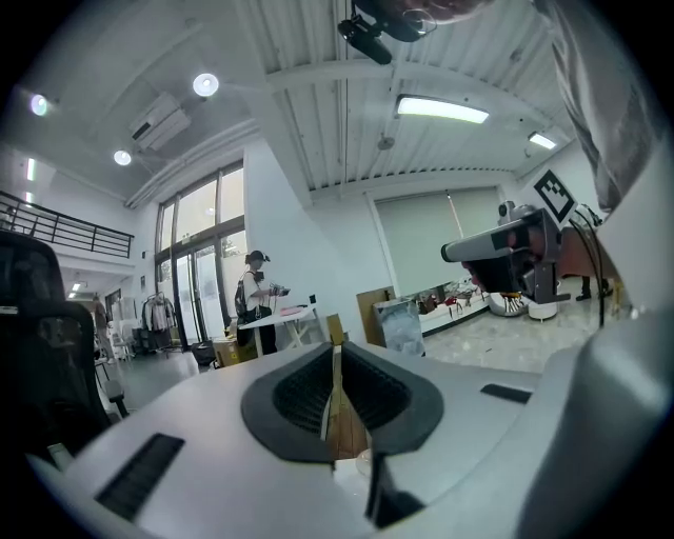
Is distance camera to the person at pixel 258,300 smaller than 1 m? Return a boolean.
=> False
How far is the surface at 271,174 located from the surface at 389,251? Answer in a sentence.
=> The actual distance between the surface at 271,174 and the surface at 389,251 is close to 267.2 cm.
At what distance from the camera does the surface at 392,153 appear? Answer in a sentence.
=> Along the camera's viewing axis, the surface at 392,153 is 201.2 cm out.
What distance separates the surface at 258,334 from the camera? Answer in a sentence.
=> In this image, the depth of the surface at 258,334 is roughly 121.0 cm.
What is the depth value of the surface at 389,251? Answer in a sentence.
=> Measured from the camera, the surface at 389,251 is 253.6 cm away.
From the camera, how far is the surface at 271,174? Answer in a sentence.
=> The depth of the surface at 271,174 is 272.7 cm.
